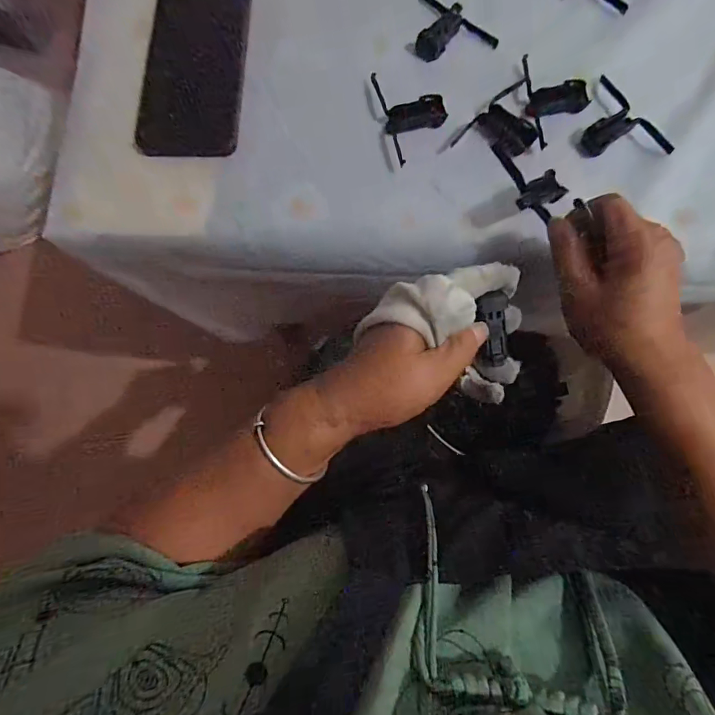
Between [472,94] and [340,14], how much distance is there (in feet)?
0.44

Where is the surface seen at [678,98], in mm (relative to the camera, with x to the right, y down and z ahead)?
(263, -211, 345)

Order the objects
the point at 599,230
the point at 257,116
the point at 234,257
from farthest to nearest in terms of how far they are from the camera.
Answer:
the point at 257,116
the point at 234,257
the point at 599,230

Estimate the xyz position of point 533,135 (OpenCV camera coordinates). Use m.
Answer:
(0.140, -0.175, 0.338)

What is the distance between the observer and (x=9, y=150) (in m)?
0.78

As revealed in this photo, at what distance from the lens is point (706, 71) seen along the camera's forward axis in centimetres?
35.2

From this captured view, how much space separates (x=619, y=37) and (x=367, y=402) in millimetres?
387

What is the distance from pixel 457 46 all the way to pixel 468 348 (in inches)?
10.96

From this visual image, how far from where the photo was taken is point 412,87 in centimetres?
36.1

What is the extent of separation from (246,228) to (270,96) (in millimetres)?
122

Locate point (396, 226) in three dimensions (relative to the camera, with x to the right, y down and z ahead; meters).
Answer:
(0.031, -0.103, 0.338)

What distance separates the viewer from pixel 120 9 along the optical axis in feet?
1.24

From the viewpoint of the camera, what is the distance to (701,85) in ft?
1.15

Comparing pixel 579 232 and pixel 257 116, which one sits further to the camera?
pixel 257 116

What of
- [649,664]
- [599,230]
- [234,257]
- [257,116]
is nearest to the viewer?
[649,664]

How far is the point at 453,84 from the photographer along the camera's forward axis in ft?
1.17

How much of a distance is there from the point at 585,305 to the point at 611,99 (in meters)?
0.20

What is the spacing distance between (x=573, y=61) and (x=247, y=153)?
0.28 m

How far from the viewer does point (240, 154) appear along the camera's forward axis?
13.79 inches

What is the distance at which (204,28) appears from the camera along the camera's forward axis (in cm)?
37.9

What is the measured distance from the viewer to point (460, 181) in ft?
1.10

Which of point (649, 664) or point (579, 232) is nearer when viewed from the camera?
point (649, 664)

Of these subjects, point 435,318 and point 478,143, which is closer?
point 435,318
